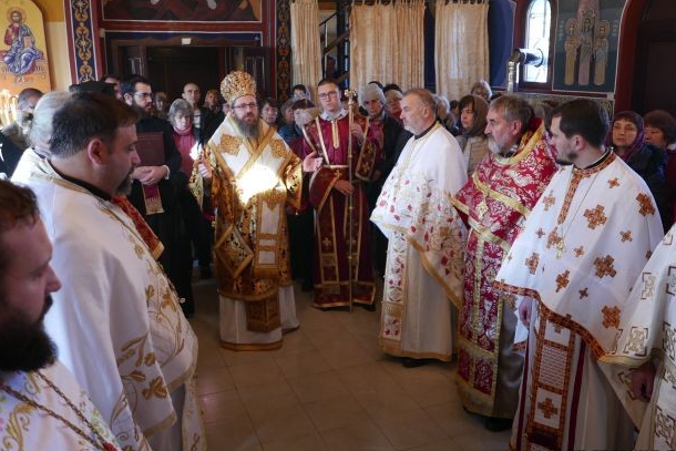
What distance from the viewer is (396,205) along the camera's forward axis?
4238 mm

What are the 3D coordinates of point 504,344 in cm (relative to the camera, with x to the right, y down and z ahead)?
(100, 71, 356)

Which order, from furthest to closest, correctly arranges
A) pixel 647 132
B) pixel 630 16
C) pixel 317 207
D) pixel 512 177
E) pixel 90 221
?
pixel 630 16 → pixel 317 207 → pixel 647 132 → pixel 512 177 → pixel 90 221

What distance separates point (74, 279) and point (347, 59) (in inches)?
447

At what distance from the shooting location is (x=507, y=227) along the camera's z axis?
133 inches

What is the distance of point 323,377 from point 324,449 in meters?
0.86

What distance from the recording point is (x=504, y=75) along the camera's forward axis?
39.4ft

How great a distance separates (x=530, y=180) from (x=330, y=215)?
8.09 feet

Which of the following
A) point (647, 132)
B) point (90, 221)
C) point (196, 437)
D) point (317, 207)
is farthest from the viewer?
point (317, 207)

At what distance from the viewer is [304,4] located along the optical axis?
10.8 m

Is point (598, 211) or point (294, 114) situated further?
point (294, 114)

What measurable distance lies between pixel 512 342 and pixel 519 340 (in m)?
0.24

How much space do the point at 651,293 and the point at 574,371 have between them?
67cm

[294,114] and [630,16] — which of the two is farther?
[630,16]

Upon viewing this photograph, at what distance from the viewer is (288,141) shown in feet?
19.8

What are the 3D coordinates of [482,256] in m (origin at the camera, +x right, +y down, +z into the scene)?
(0.88, 0.19, 3.56)

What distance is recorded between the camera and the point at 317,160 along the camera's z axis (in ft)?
16.6

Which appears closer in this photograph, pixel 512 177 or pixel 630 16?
pixel 512 177

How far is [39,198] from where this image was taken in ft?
6.02

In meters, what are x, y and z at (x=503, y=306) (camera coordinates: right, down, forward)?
(0.99, 0.48, 3.52)

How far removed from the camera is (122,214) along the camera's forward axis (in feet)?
6.76

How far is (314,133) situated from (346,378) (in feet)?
7.35

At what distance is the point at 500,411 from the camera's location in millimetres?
3580
